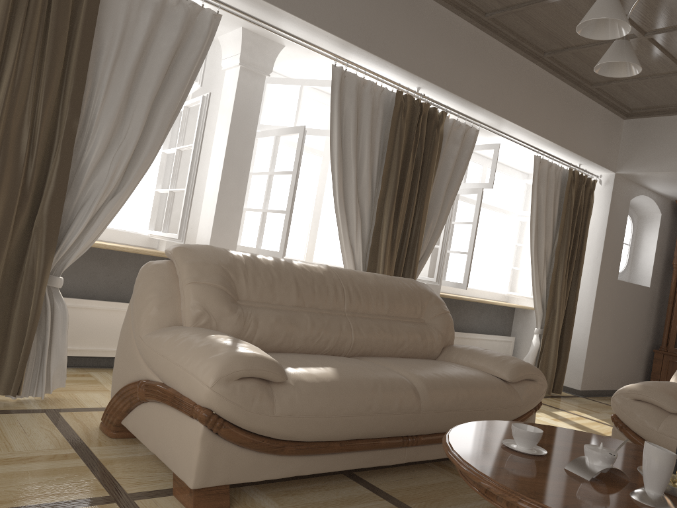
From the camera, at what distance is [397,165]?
414cm

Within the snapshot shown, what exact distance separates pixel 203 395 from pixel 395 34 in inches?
113

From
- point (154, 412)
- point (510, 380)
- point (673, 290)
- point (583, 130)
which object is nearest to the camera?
point (154, 412)

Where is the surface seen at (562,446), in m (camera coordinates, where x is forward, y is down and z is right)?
(2.14, 0.70, 0.82)

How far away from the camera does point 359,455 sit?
2.45m

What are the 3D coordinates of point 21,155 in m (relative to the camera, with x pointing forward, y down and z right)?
(2.70, -0.46, -1.46)

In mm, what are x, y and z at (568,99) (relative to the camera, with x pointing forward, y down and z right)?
(5318, -1400, 2090)

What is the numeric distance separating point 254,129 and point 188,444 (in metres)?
2.42

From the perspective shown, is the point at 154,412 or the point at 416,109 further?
the point at 416,109

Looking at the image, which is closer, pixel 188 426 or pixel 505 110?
pixel 188 426

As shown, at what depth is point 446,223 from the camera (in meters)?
4.97

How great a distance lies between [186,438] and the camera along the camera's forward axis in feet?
6.70

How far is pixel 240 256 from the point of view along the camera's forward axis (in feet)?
9.28

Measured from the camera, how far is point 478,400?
2859mm

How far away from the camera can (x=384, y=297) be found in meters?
3.30

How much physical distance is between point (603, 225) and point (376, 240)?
307cm

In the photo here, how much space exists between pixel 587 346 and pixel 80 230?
4976 millimetres

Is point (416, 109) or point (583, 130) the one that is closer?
point (416, 109)

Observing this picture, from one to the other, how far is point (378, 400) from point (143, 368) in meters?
0.98

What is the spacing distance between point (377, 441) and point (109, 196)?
6.03 ft

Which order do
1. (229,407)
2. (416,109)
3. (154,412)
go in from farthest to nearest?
(416,109)
(154,412)
(229,407)

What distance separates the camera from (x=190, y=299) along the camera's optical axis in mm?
2518

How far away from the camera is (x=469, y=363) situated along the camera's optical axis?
3.30 meters
